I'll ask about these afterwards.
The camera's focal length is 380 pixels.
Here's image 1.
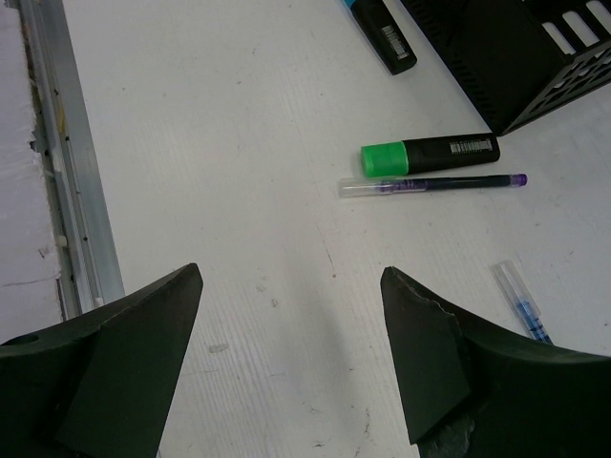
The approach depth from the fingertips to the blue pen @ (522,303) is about 5 cm.
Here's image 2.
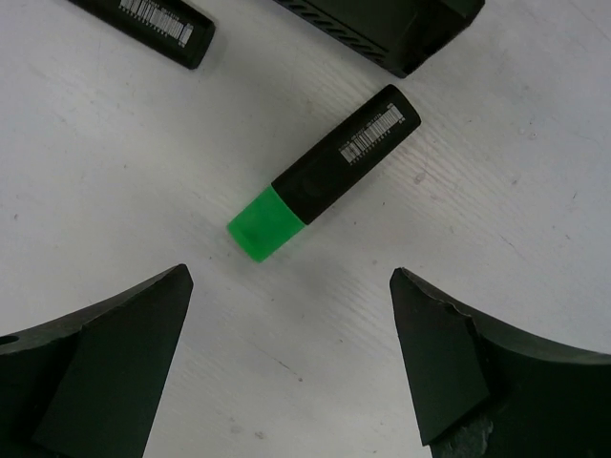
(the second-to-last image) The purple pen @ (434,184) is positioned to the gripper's right.
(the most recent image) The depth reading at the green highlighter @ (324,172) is 18 cm.
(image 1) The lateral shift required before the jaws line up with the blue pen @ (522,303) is 16 cm to the right.
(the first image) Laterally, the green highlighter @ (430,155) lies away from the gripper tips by 10 cm to the right.
